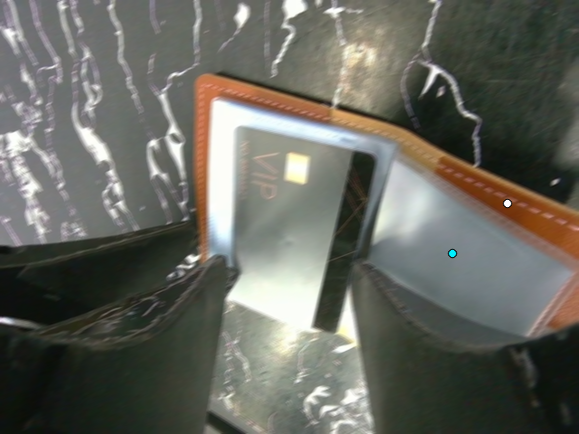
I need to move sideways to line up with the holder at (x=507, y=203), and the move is 65 millimeters to the right.
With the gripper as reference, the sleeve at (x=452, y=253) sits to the right.
